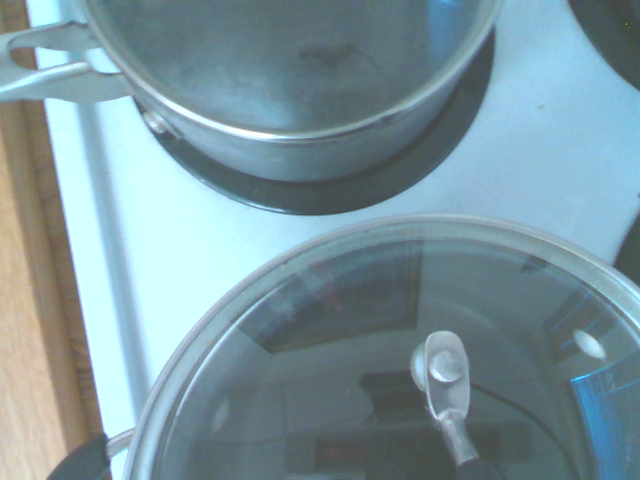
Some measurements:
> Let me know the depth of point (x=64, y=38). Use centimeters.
Roughly 26.1 cm
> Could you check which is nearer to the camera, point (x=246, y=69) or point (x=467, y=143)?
Point (x=246, y=69)
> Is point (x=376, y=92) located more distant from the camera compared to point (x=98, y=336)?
No
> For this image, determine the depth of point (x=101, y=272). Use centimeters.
Roughly 30.2 cm
